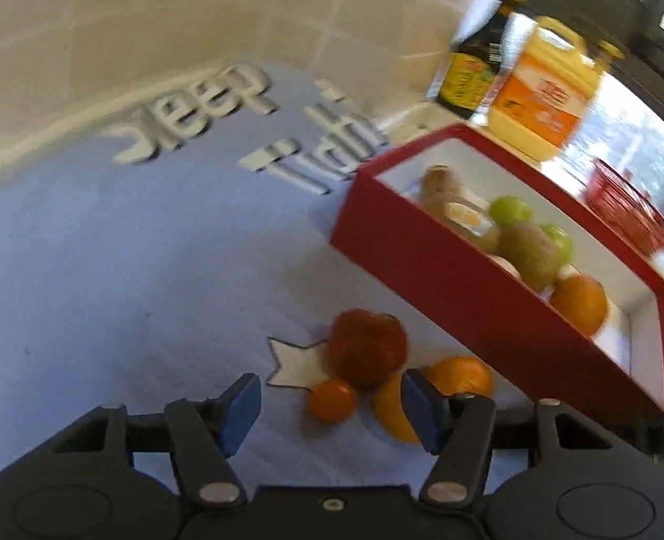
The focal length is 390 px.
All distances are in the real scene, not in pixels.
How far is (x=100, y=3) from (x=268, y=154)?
206 mm

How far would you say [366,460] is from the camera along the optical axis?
7.00 inches

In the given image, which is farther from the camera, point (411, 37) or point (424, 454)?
point (411, 37)

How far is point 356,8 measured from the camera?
12.55 inches

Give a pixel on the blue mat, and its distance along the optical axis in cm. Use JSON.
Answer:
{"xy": [70, 260], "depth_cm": 19.2}

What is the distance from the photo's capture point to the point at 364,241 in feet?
0.87

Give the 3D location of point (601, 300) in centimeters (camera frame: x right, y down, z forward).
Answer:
(22.1, 2.3, 26.2)

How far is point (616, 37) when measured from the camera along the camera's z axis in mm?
409

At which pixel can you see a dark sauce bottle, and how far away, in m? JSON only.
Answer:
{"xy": [477, 62], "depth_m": 0.496}

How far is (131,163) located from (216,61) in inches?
8.08

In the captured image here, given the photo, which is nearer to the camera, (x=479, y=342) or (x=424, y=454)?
(x=424, y=454)

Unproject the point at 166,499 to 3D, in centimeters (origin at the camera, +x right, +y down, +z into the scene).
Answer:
(-2.8, 3.9, 5.4)

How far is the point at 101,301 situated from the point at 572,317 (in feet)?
1.08

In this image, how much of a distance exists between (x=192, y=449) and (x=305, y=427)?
12.0cm

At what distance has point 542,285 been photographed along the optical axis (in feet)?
0.94

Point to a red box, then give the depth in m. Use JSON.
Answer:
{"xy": [441, 266], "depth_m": 0.238}

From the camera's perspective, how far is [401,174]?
319 mm

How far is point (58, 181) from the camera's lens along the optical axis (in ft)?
0.72

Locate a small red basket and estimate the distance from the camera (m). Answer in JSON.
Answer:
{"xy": [629, 206], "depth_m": 0.475}

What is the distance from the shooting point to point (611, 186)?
478mm

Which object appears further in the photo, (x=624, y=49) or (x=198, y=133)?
(x=624, y=49)

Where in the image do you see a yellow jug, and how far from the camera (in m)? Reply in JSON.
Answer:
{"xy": [543, 93], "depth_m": 0.485}

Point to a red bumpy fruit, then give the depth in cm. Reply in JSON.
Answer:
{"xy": [366, 348], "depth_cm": 19.1}
